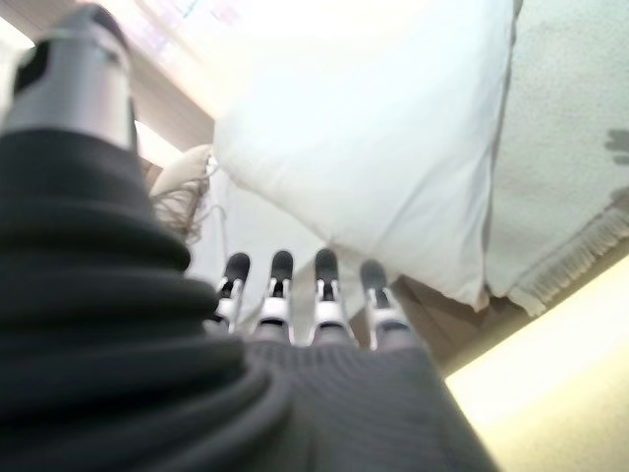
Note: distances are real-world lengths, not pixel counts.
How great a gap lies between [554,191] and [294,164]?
1.380ft

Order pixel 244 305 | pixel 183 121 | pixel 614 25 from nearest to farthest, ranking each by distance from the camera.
pixel 614 25
pixel 244 305
pixel 183 121

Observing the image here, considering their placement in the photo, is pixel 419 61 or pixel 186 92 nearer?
pixel 419 61

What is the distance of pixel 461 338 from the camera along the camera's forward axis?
1.665ft

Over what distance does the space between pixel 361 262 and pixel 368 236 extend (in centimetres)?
7.6

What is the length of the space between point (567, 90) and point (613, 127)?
7.7cm

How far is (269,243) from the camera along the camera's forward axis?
71.0 cm

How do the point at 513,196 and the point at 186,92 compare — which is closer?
the point at 513,196

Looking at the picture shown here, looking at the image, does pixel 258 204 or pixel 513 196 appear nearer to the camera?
pixel 513 196

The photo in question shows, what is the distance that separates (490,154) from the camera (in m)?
0.45

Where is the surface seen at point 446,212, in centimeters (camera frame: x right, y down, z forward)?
(21.8, -0.5, 44.3)

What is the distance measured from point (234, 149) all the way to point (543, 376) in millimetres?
858

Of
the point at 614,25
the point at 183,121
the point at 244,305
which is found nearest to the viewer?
the point at 614,25

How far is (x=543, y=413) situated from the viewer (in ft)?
1.72

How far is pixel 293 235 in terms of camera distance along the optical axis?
2.169 feet

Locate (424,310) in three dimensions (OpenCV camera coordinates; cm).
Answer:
(23.5, 17.0, 56.1)

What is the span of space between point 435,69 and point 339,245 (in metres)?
0.32

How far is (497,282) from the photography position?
0.47 meters

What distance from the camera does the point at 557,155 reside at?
1.495 ft

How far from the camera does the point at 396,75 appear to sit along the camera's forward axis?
54.5cm

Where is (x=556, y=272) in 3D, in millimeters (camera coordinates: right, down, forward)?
(378, 82, 454)

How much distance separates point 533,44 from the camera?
1.551 ft

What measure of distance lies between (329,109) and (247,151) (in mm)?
288
